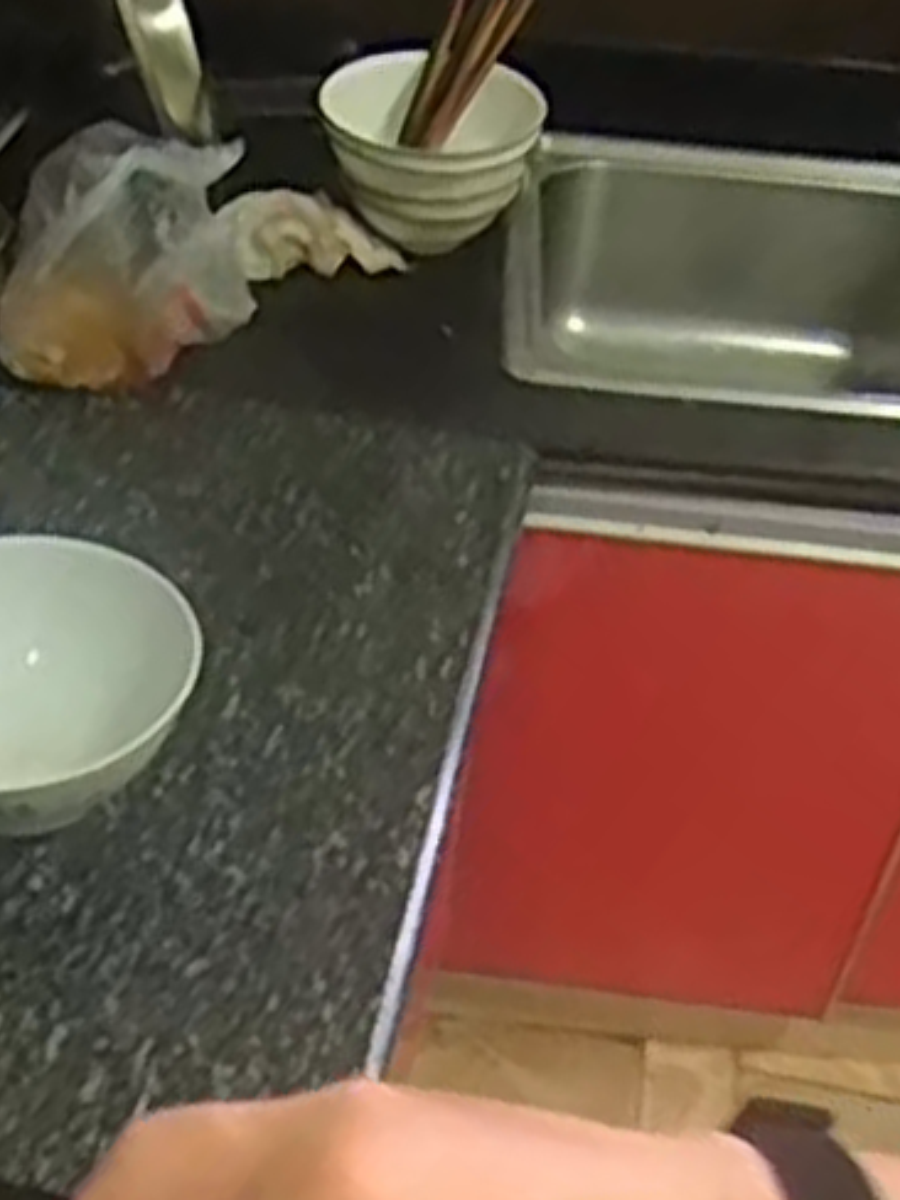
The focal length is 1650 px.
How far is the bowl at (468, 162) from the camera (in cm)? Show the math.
Edges: (316, 109), (548, 109)
Physical span ≈ 18.5 cm
Span in pixels = 548 - 316 = 232 px
Distance = focal length × physical span / span in pixels = 1650 × 18.5 / 232 = 131.6 cm
